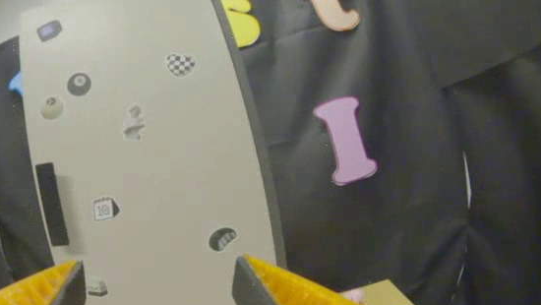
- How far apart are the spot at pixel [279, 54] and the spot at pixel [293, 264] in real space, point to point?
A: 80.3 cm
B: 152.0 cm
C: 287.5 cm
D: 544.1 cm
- A
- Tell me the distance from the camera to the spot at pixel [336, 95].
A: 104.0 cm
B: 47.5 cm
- A
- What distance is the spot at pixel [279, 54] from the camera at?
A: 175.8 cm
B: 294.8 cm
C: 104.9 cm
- C
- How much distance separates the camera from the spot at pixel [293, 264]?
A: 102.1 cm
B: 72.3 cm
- A
